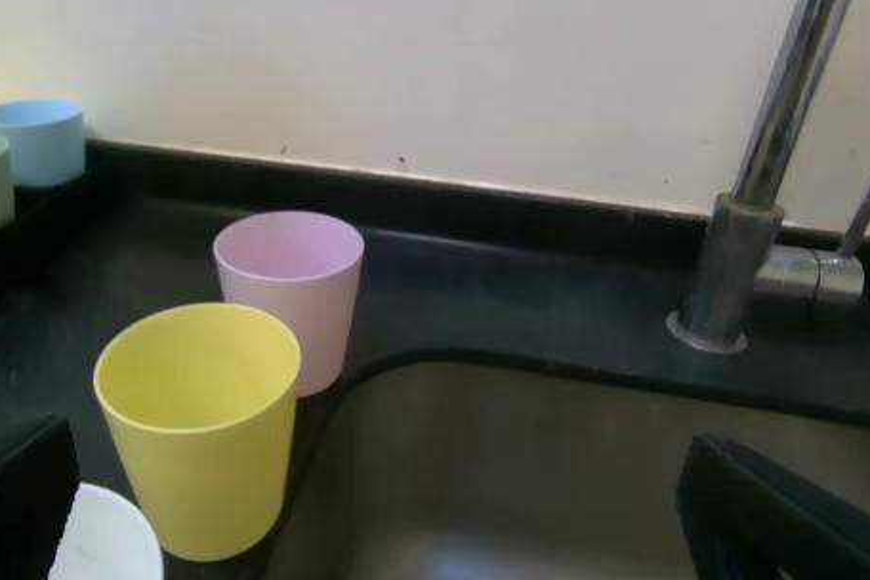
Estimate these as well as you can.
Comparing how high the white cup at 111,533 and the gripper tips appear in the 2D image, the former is lower.
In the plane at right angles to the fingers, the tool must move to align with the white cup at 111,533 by 7.7 cm to the left and 8.0 cm down.
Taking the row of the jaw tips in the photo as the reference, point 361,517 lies below it.
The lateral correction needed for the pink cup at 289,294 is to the left.
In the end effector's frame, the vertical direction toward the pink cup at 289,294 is down.
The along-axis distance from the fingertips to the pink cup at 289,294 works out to 17.5 cm.
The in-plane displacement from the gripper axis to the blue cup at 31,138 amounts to 26.3 cm to the left and 7.4 cm down.
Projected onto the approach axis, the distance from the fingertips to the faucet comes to 25.3 cm.
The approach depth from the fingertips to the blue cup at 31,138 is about 35.6 cm.
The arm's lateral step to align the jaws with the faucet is 20.4 cm to the right.
